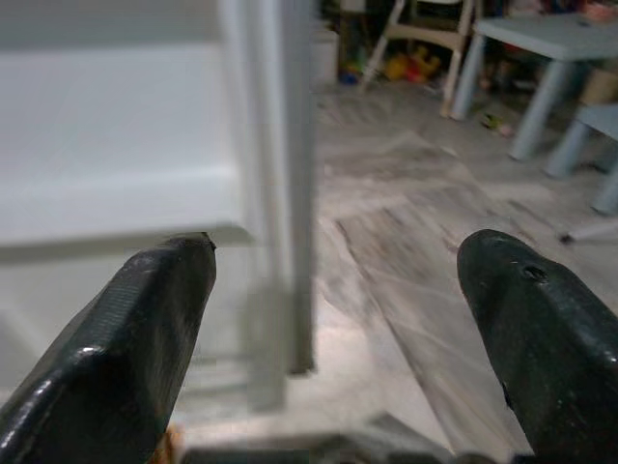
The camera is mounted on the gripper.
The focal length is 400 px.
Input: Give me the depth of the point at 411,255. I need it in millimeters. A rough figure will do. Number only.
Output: 1175
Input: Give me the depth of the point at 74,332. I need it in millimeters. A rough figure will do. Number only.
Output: 59
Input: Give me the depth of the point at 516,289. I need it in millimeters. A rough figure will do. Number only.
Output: 76
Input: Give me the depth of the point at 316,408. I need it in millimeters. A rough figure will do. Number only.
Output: 826
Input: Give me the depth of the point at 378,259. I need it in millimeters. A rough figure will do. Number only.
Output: 1158
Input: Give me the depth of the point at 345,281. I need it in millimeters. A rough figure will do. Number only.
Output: 1085
